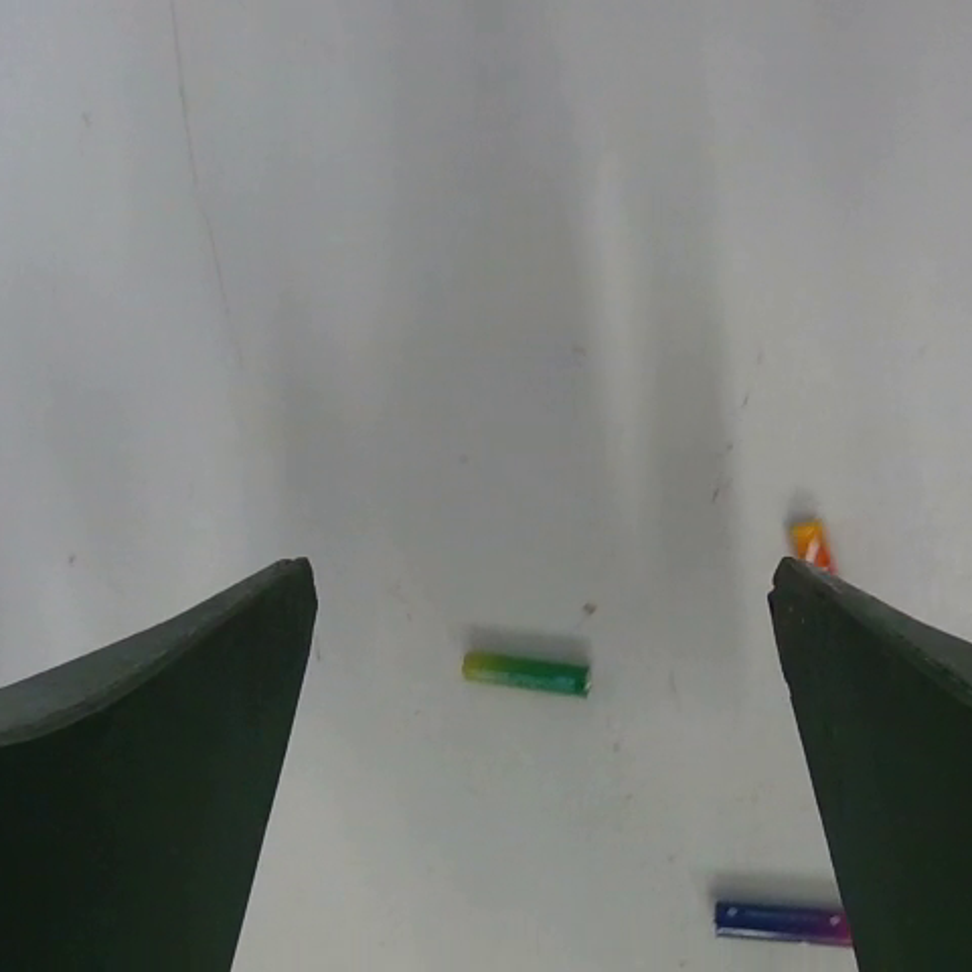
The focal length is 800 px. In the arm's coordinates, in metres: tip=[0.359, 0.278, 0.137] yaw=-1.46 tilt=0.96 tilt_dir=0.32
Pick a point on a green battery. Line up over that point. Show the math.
Green battery: pixel (482, 667)
Spot straight below the gripper: (652, 555)
Gap right in the picture ≈ -0.060 m
Gap up in the picture ≈ -0.039 m
Picture right, in the arm's axes = (cos(yaw), sin(yaw)) = (cos(-1.46), sin(-1.46)) = (0.111, -0.994)
Picture up, in the arm's axes = (-sin(yaw), cos(yaw)) = (0.994, 0.111)
Move = gap right · picture right + gap up · picture up = -0.060 · (0.111, -0.994) + (-0.039) · (0.994, 0.111) = (-0.045, 0.055) m
Target = tip + move = (0.359, 0.278) + (-0.045, 0.055) = (0.314, 0.333) m
Distance to move = √((-0.045)² + 0.055²) = 0.071 m
Lined up to begin with (within 0.02 m)? 0.071 ≥ 0.02, so no
